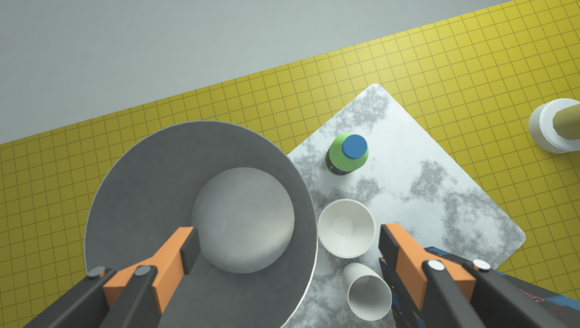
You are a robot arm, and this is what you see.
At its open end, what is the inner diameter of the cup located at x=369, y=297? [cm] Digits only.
5.5
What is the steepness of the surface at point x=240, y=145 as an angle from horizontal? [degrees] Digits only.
82
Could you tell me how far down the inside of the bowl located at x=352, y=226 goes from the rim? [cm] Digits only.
3.3
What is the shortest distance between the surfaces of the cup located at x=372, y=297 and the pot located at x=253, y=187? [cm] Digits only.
7.3
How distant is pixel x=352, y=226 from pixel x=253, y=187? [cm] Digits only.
18.1
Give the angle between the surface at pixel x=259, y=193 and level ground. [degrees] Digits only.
0
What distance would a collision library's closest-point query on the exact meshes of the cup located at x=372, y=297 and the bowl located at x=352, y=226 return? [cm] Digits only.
1.2
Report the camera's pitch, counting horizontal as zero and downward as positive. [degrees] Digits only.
82
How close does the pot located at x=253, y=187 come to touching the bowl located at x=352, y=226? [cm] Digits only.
2.7
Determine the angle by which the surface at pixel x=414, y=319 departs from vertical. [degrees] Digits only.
0
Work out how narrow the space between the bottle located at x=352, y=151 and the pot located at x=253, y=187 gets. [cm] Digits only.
6.0
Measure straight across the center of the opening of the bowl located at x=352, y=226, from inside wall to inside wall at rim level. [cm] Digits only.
8.5
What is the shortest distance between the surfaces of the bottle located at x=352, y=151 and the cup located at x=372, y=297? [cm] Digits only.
13.9
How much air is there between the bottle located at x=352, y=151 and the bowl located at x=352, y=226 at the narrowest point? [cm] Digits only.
3.9
